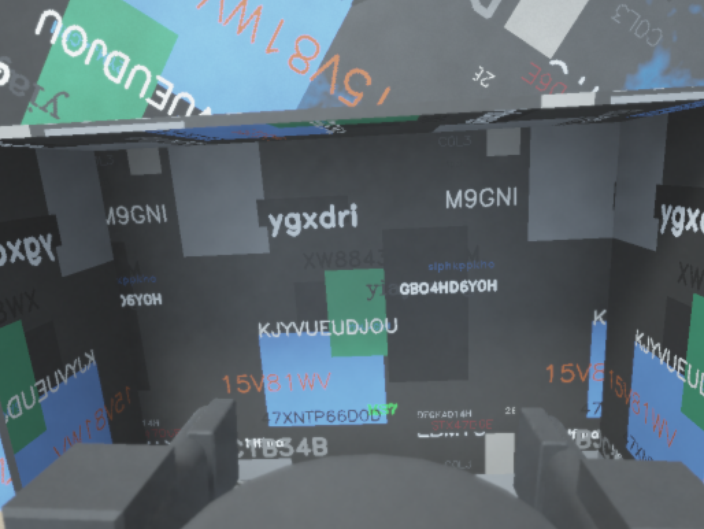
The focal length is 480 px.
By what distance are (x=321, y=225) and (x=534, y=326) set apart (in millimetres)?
115

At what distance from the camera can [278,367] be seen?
0.245 m

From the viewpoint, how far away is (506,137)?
21.4cm

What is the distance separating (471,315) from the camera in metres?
0.232

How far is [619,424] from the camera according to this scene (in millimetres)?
216

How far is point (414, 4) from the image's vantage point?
0.210 m

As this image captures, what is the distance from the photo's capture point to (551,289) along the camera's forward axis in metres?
0.226

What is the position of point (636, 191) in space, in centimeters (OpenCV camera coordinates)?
(11.9, -3.1, 19.6)

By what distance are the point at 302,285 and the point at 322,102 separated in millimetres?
86

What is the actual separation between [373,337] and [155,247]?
115 mm

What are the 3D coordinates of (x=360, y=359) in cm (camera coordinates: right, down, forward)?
(0.5, 4.8, 24.1)

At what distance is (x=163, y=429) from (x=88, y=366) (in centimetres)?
6.2

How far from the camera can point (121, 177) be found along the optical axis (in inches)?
9.14

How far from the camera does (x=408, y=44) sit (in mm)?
213
